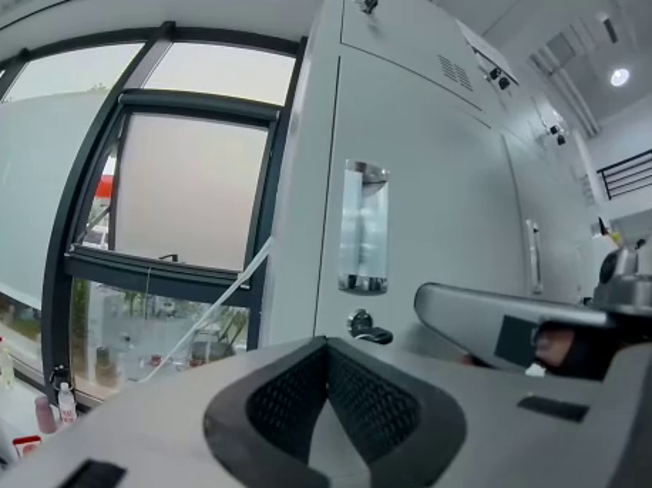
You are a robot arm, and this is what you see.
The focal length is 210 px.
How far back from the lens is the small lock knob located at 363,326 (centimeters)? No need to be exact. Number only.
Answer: 15
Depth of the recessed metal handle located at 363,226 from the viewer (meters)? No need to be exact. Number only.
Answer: 0.17
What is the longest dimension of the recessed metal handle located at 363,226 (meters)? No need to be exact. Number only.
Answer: 0.11
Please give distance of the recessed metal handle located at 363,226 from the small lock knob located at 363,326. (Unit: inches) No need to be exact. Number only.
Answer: 3
